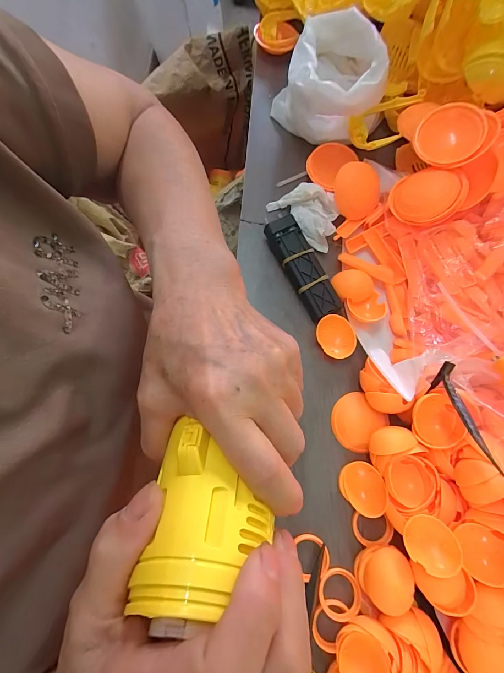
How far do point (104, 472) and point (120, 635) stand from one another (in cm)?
7.9

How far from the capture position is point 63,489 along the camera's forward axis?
163 mm

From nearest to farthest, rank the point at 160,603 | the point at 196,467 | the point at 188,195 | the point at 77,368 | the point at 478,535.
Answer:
the point at 160,603 < the point at 196,467 < the point at 77,368 < the point at 188,195 < the point at 478,535

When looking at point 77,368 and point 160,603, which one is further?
point 77,368

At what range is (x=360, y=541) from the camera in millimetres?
277

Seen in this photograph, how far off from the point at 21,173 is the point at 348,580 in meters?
0.366

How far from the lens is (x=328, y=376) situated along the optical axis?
314 mm

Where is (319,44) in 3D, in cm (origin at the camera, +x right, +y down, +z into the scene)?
(7.6, -32.6, 36.0)

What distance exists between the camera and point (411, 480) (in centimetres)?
27.1

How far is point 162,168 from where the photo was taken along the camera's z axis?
0.714 ft

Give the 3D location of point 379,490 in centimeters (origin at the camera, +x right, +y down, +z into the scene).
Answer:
(10.9, 13.2, 27.1)

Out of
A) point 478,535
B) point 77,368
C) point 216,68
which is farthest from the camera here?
point 216,68

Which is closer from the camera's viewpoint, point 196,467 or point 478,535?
point 196,467

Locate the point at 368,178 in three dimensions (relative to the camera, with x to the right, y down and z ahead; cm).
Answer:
(12.3, -16.5, 33.6)

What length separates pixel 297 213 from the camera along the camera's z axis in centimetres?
34.2

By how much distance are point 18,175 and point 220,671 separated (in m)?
0.210

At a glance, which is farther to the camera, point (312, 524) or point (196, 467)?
point (312, 524)

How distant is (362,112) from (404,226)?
12.0cm

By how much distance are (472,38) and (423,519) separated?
413mm

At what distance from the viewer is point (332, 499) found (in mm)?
289

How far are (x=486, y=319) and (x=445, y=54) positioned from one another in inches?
9.92

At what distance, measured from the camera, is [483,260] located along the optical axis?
298mm

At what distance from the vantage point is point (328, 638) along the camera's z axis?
0.259 metres
